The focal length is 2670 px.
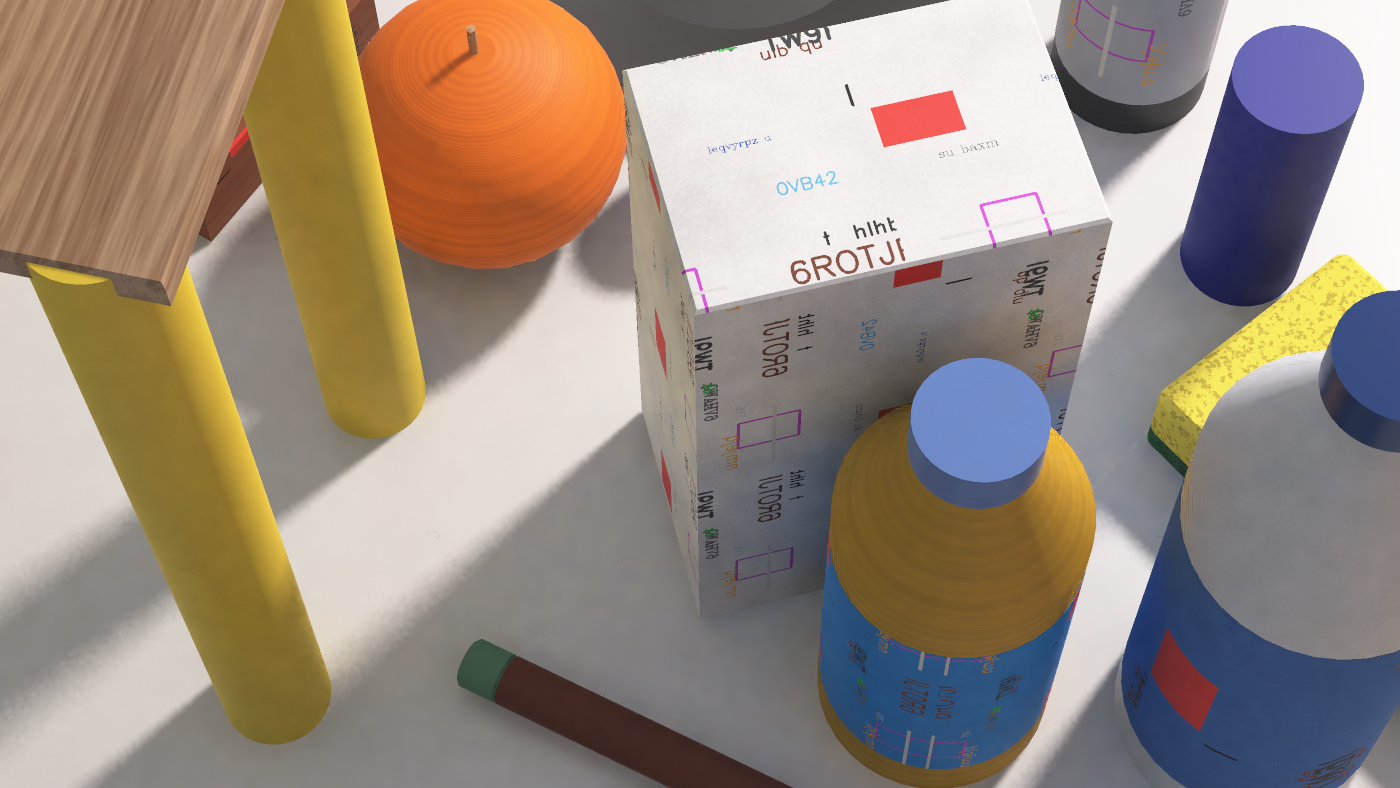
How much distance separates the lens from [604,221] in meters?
0.768

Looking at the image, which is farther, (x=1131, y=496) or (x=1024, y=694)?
(x=1131, y=496)

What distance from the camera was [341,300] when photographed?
66.9cm

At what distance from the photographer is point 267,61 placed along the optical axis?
578 mm

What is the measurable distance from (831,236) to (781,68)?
45 millimetres

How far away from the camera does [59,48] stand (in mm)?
508

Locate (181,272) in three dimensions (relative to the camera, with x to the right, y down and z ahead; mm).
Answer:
(-95, -22, 492)

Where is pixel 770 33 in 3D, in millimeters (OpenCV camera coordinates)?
(21, -107, 792)

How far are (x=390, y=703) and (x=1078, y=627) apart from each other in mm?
183

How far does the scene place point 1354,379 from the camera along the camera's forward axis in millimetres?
526

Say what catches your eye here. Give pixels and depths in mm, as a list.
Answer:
- bottle [952, 577]: 589 mm

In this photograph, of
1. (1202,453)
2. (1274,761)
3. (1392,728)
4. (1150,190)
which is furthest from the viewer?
(1150,190)

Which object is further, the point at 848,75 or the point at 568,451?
the point at 568,451

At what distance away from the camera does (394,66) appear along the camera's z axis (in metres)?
0.712

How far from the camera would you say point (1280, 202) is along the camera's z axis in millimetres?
705

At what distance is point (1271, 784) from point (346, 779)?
23.4cm

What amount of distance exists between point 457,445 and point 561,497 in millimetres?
33

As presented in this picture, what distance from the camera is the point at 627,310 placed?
75.5 centimetres
